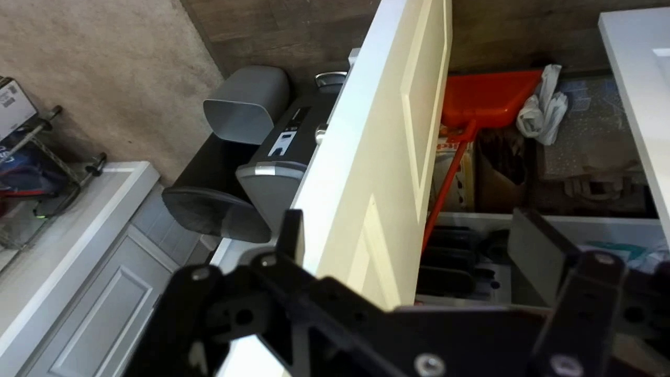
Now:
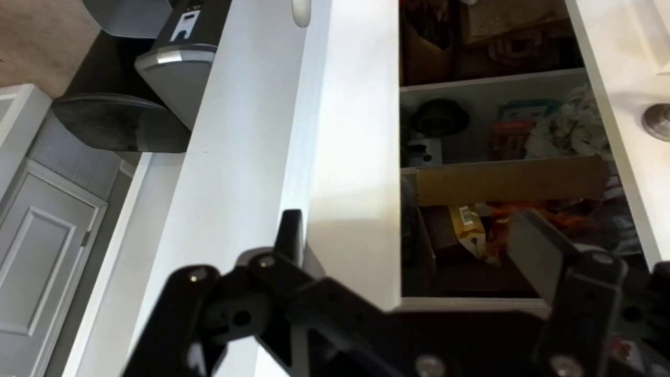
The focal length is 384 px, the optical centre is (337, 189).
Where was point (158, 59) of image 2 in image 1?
[255, 171]
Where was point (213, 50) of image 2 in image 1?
[303, 169]
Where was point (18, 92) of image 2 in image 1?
[136, 167]
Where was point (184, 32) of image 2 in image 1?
[280, 149]
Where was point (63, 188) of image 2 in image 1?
[150, 252]
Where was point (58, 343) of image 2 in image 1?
out of view
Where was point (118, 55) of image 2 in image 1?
[223, 155]
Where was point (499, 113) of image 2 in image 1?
hidden
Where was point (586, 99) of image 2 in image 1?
out of view
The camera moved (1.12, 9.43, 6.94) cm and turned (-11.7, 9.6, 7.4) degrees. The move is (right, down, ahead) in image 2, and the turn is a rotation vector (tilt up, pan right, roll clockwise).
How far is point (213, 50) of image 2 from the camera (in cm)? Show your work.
In image 1: (303, 169)
Lens distortion: small
With the camera's turn undone = (303, 169) rotated by (11.7, -9.6, -7.4) degrees = (227, 96)
Shift in y = 96 − 50 = 46 px
Pixels from centre = 96 − 189 = -93 px
Depth = (focal length × move down − pixels from centre × move ahead) / shift = (384 × 9.43 − (-93) × 6.94) / 46 = (3621.12 − (-645.42)) / 46 = 4266.54 / 46 = 92.8 cm
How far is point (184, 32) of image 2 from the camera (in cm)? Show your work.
In image 1: (280, 149)
Lens distortion: small
With the camera's turn undone = (280, 149) rotated by (11.7, -9.6, -7.4) degrees = (197, 76)
Shift in y = 76 − 32 = 44 px
Pixels from centre = 76 − 189 = -113 px
Depth = (focal length × move down − pixels from centre × move ahead) / shift = (384 × 9.43 − (-113) × 6.94) / 44 = (3621.12 − (-784.22)) / 44 = 4405.34 / 44 = 100.1 cm
